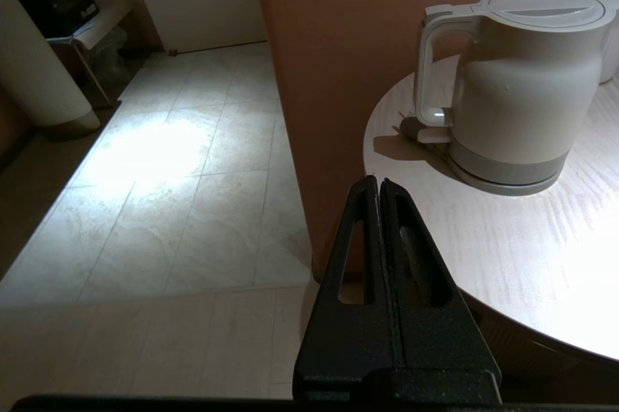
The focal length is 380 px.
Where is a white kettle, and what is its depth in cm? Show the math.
Location: (524, 94)
Edge pixels: (418, 65), (590, 102)
Span in pixels = √((590 − 418)² + (102 − 65)²) = 176 px
True span ≈ 17.2 cm
Depth = focal length × true span / span in pixels = 380 × 17.2 / 176 = 37.1 cm
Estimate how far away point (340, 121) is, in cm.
81.0
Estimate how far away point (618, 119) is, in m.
0.498
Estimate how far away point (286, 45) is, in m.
0.685
